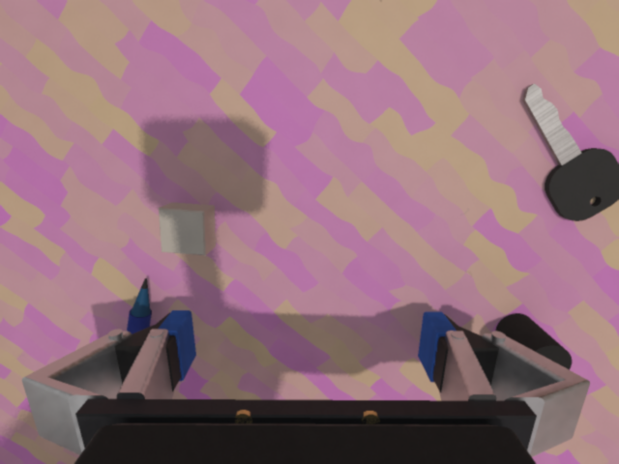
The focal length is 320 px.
For this image, determine the depth of the key at pixel 574,165. Use m.
0.122 m

Is the block at pixel 187,228 more than 0.08 m from where the picture was taken?
Yep

What is the depth value of the surface at 52,82, in m?
0.128 m

What's the distance to the cap at pixel 534,338 from the camera position, in m?
0.126 m

